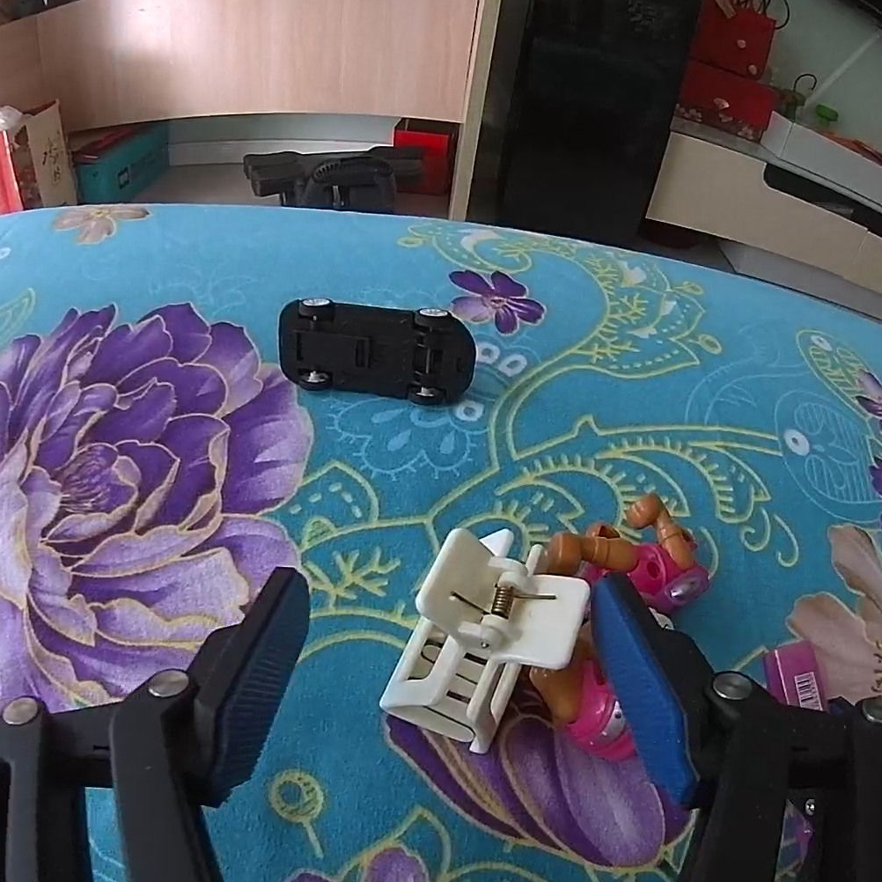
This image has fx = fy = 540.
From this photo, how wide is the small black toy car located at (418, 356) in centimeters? 3.2 cm
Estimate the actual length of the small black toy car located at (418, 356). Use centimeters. 7.4 cm
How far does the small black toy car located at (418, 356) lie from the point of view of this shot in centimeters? 19.6 cm
